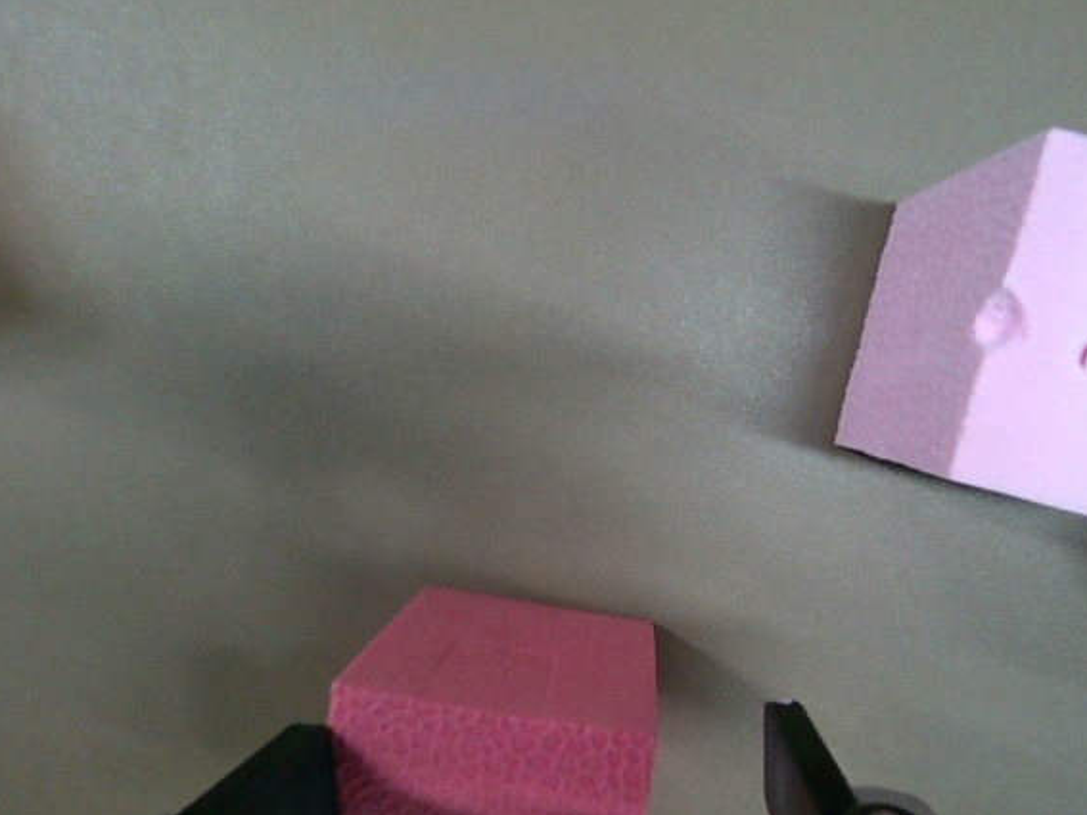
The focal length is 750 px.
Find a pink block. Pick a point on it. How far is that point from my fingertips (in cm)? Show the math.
Where the fingertips would meet: at (547, 714), depth: about 16.4 cm
Pink block: at (491, 720), depth: about 12.9 cm
Forward = object depth - fingertip depth = 12.9 - 16.4 = -3.5 cm
Right of the fingertips: about -0.8 cm
Down from the fingertips: about -1.1 cm
Distance = sqrt(forward^2 + right^2 + down^2) = sqrt((-3.5)^2 + (-0.8)^2 + (-1.1)^2) = 3.8 cm
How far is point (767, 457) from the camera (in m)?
0.184
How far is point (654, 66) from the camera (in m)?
0.175
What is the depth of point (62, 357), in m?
0.186
